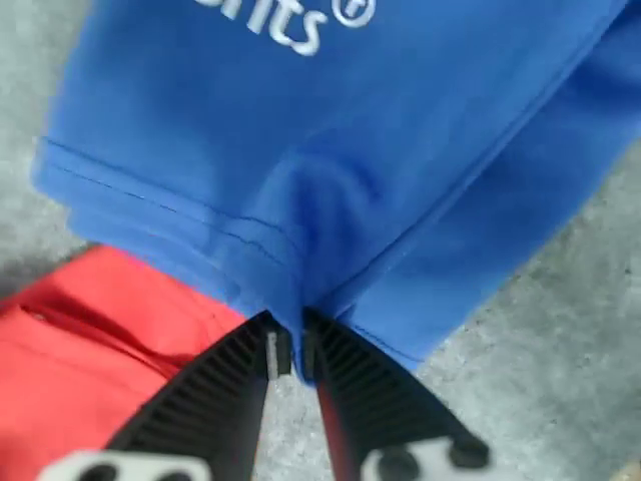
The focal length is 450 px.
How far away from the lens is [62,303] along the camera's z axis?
174 mm

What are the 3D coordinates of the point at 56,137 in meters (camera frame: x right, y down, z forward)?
(-0.082, -0.033, 0.142)

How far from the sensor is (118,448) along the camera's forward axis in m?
0.077

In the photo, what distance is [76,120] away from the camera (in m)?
0.140

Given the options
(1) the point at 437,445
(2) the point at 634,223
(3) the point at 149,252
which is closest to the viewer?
(1) the point at 437,445

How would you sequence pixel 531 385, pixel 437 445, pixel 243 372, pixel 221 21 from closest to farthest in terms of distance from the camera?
pixel 437 445 → pixel 243 372 → pixel 221 21 → pixel 531 385

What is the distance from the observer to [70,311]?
0.175m

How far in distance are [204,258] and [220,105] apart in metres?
0.049

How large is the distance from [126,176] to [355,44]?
8.3 centimetres

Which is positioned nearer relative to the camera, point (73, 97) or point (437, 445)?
point (437, 445)

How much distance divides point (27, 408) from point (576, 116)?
217 mm

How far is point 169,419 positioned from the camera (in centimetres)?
8.6

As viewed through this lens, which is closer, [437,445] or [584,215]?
[437,445]

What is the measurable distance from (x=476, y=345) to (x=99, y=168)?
163 mm

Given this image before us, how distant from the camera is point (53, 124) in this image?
0.463 feet

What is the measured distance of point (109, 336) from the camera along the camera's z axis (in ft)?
0.582

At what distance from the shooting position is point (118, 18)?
131 mm

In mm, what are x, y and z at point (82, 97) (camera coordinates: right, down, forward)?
(-72, -44, 138)

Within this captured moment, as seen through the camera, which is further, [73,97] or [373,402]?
[73,97]

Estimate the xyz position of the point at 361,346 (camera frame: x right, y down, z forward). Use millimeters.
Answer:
(10, 26, 111)

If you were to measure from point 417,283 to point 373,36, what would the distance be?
0.084 metres

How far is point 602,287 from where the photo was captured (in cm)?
18.7
